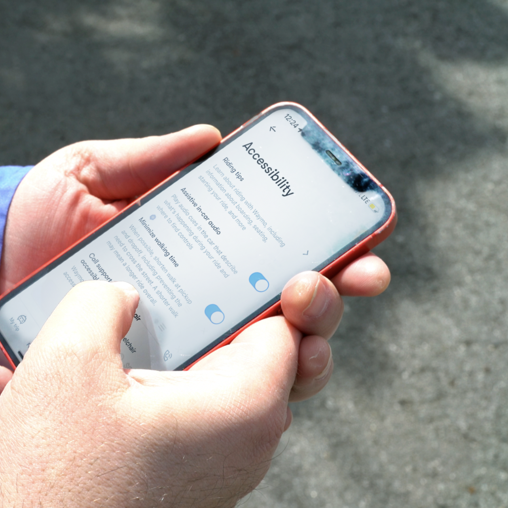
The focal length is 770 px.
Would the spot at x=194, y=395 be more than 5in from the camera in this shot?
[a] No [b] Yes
b
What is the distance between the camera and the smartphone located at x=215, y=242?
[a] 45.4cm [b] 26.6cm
b
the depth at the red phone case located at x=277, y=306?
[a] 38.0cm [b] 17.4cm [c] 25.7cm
c
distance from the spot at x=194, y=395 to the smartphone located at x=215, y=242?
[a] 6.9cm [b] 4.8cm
a
